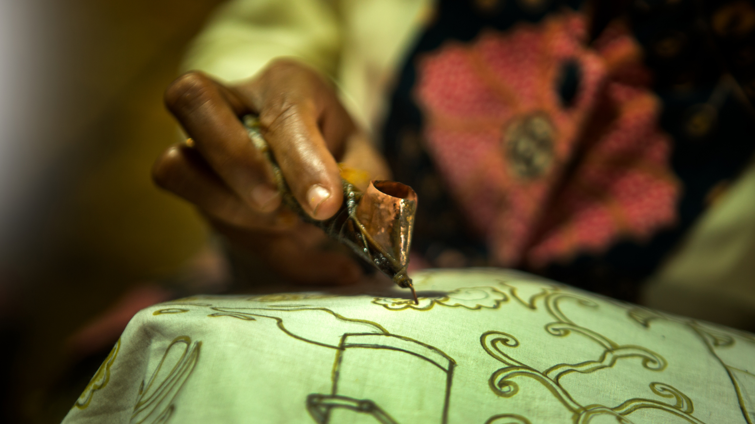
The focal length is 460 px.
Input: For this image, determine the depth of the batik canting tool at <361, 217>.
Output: I'd estimate 176 millimeters.
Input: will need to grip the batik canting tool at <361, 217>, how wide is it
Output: Roughly 29 millimeters.
